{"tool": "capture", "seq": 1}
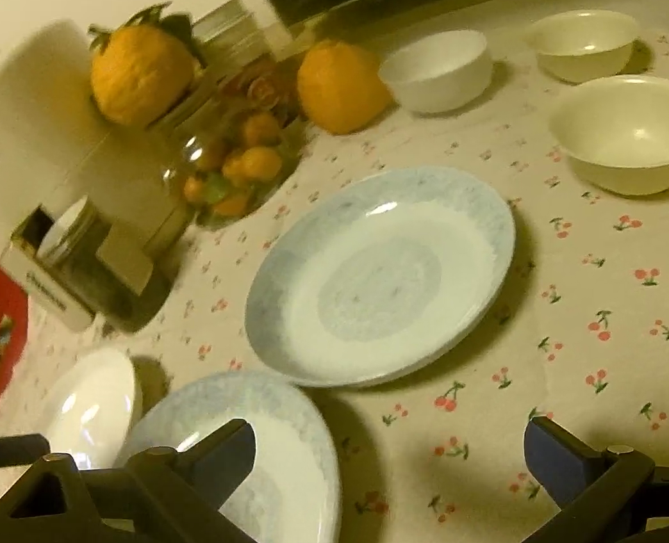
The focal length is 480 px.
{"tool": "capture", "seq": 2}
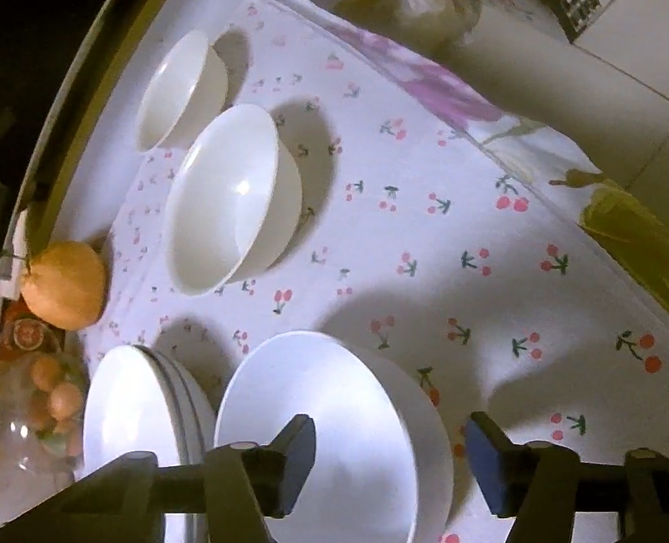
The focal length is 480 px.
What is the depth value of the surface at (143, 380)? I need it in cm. 31 centimetres
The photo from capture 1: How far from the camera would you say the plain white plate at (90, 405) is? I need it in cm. 36 centimetres
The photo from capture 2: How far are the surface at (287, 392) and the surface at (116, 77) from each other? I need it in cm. 38 centimetres
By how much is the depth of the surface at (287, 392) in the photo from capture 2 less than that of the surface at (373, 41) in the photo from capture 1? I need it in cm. 30 centimetres
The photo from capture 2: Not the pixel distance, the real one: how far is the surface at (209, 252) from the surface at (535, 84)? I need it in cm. 44 centimetres
